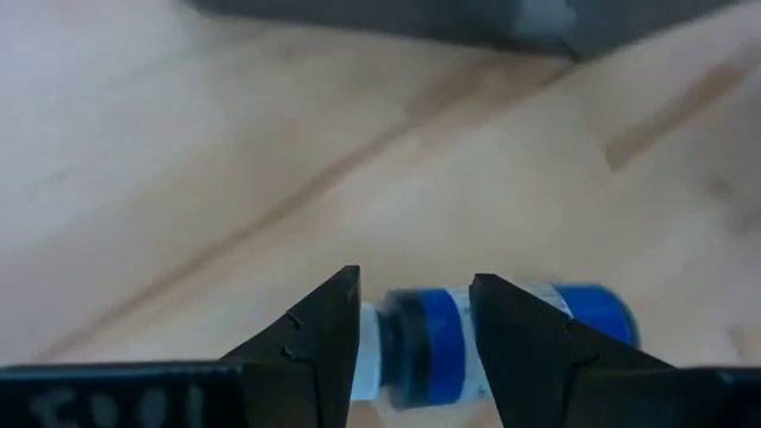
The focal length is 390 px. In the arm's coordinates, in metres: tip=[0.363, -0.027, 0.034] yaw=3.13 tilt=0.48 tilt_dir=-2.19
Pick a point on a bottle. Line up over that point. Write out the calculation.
Bottle: pixel (425, 345)
Going straight down, the gripper lands at: (392, 275)
Offset right in the picture ≈ 0.001 m
Offset up in the picture ≈ -0.017 m
Picture right, in the arm's axes = (cos(yaw), sin(yaw)) = (cos(3.13), sin(3.13)) = (-1.000, 0.012)
Picture up, in the arm's axes = (-sin(yaw), cos(yaw)) = (-0.012, -1.000)
Move = offset right × picture right + offset up × picture up = 0.001 × (-1.000, 0.012) + (-0.017) × (-0.012, -1.000) = (-0.001, 0.017) m
New position = tip + move = (0.363, -0.027) + (-0.001, 0.017) = (0.362, -0.010) m
Distance to move = √((-0.001)² + 0.017²) = 0.017 m
Already lined up (within 0.02 m)? 0.017 < 0.02, so yes
